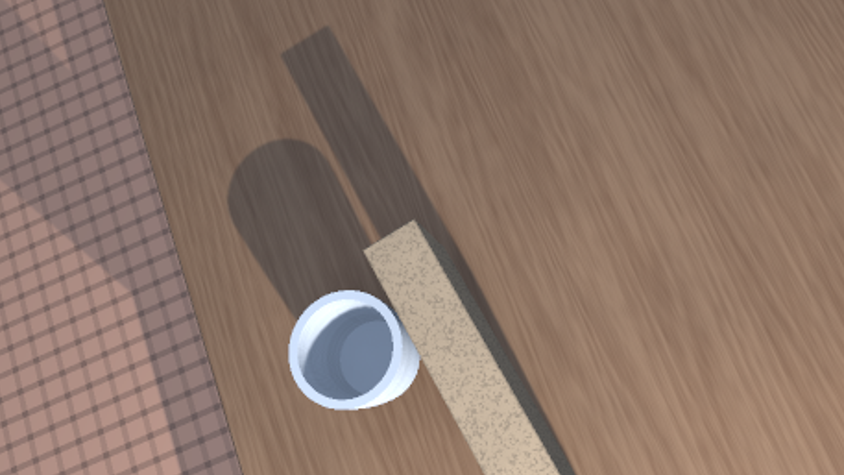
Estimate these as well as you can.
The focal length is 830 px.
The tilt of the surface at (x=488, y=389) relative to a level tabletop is 0°.
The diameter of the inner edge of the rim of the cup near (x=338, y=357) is 5.1 cm.
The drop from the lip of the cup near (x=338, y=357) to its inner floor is 5.2 cm.
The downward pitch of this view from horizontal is 70°.
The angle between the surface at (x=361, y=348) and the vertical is 90°.
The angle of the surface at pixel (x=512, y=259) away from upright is 90°.
